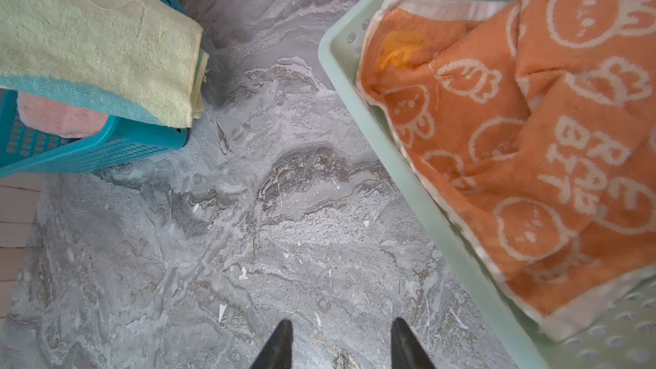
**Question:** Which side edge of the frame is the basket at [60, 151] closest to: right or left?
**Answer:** left

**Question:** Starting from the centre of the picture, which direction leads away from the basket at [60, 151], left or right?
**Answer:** right

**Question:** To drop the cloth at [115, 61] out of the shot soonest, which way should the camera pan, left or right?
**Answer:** right

